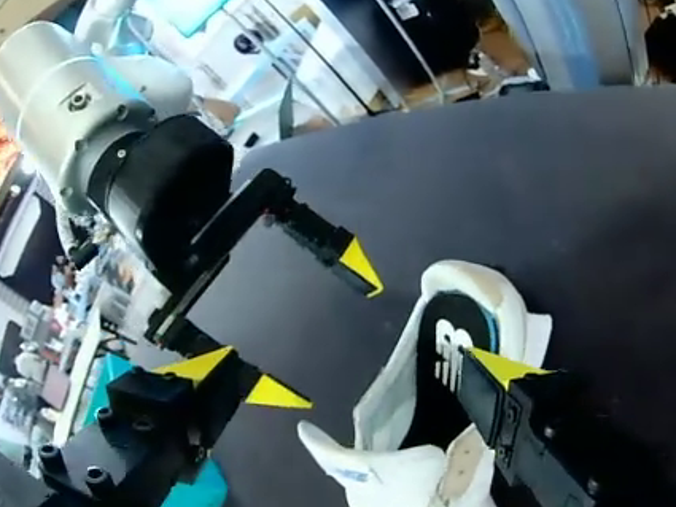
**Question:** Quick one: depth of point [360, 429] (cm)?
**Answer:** approximately 18.6 cm

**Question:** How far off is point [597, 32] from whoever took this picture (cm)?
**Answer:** approximately 39.7 cm

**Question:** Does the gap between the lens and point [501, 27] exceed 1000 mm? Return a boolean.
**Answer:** true

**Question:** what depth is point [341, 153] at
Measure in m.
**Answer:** approximately 0.608 m

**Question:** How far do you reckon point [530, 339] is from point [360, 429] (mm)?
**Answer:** approximately 146 mm

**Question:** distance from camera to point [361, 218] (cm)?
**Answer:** approximately 46.9 cm

